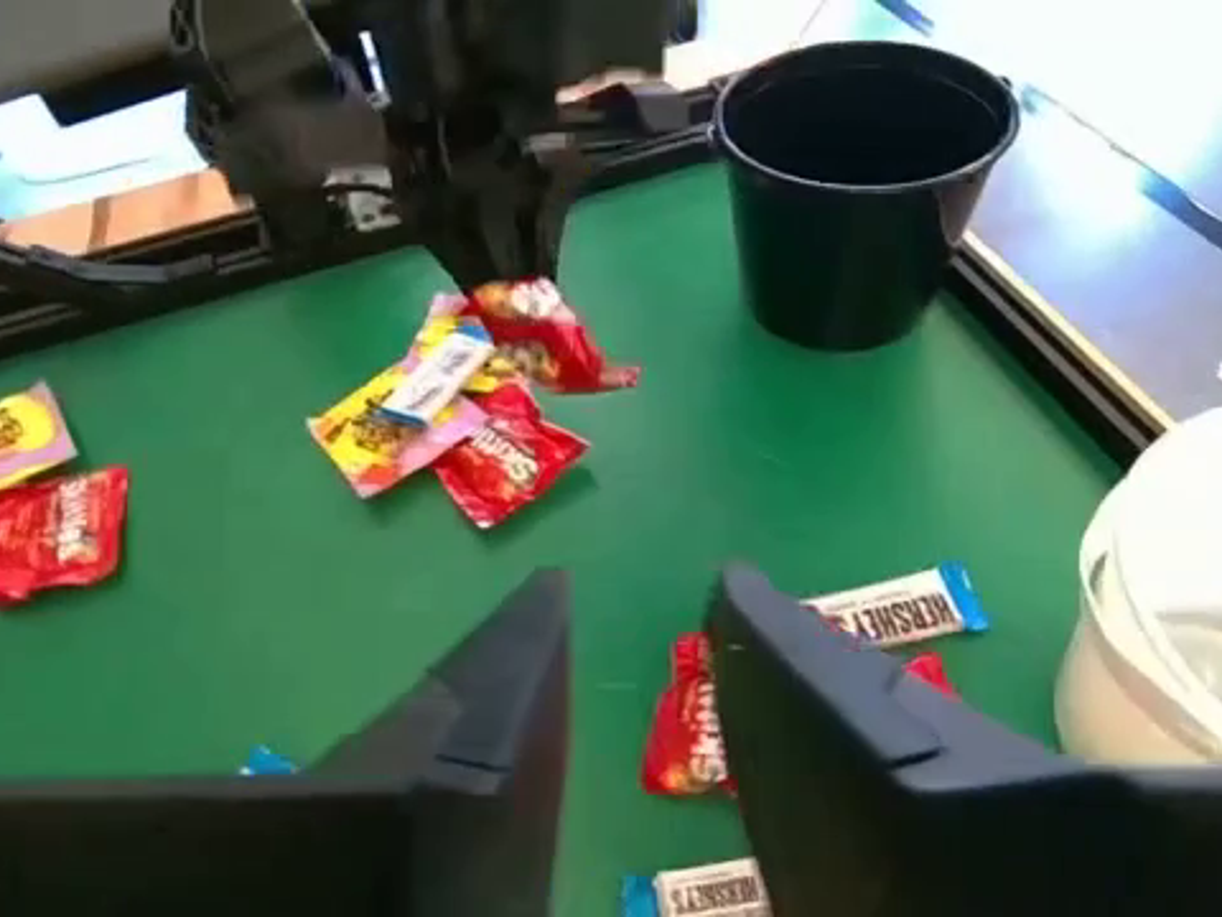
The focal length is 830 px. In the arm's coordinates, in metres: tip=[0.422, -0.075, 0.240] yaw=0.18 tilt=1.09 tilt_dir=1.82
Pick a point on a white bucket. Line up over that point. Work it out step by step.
White bucket: at (1162, 683)
Where the gripper would land: below the image
Offset right in the image ≈ 0.139 m
Offset up in the image ≈ 0.047 m
Image right, in the arm's axes = (cos(yaw), sin(yaw)) = (cos(0.18), sin(0.18)) = (0.984, 0.179)
Image up, in the arm's axes = (-sin(yaw), cos(yaw)) = (-0.179, 0.984)
Move = offset right × image right + offset up × image up = 0.139 × (0.984, 0.179) + 0.047 × (-0.179, 0.984) = (0.128, 0.071) m
Target = tip + move = (0.422, -0.075) + (0.128, 0.071) = (0.550, -0.004) m
Distance to move = √(0.128² + 0.071²) = 0.146 m
Lined up to begin with (within 0.02 m)? 0.146 ≥ 0.02, so no
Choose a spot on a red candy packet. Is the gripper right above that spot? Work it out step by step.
Red candy packet: at (54, 523)
Where the gripper would land: below the image
Offset right in the image ≈ -0.318 m
Offset up in the image ≈ 0.210 m
Image right, in the arm's axes = (cos(yaw), sin(yaw)) = (cos(0.18), sin(0.18)) = (0.984, 0.179)
Image up, in the arm's axes = (-sin(yaw), cos(yaw)) = (-0.179, 0.984)
Move = offset right × image right + offset up × image up = -0.318 × (0.984, 0.179) + 0.210 × (-0.179, 0.984) = (-0.351, 0.150) m
Target = tip + move = (0.422, -0.075) + (-0.351, 0.150) = (0.071, 0.075) m
Distance to move = √((-0.351)² + 0.150²) = 0.382 m
Lined up (within 0.02 m)? 0.382 ≥ 0.02, so no
